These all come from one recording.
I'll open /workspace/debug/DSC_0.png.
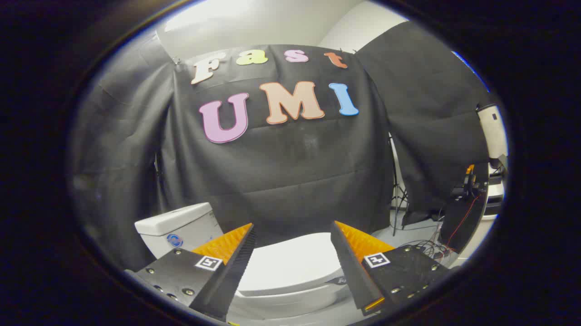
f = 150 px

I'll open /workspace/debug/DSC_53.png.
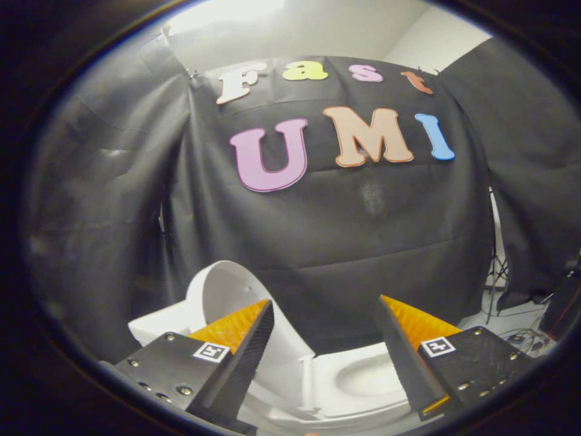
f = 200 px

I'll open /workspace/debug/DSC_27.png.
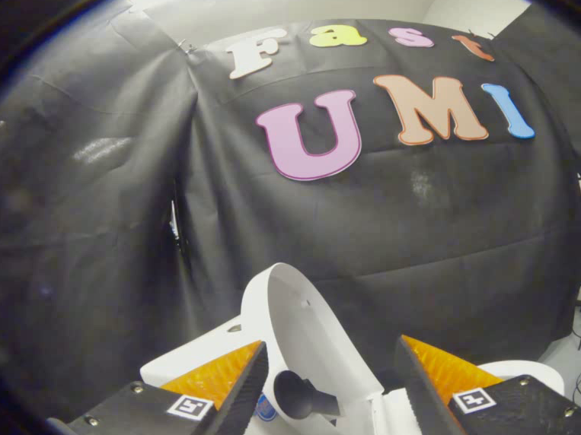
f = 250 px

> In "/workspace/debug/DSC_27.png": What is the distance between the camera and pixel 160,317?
~530 millimetres
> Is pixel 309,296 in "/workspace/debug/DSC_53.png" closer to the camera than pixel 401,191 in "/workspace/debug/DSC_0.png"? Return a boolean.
true
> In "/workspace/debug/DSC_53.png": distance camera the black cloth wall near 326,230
~692 millimetres
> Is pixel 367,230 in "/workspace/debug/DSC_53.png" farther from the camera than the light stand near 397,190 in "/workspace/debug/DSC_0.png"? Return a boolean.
false
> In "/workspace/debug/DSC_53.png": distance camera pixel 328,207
~701 millimetres
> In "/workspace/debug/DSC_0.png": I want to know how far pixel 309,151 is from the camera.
~835 millimetres
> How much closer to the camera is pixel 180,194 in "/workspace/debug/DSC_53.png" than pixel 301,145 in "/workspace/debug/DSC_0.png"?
131 millimetres
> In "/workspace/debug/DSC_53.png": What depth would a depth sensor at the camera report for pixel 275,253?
~698 millimetres
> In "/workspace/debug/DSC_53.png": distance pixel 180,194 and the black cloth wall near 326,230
~586 millimetres
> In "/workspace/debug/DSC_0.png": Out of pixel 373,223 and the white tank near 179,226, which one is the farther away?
pixel 373,223
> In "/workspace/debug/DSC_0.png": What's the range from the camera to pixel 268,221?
~783 millimetres
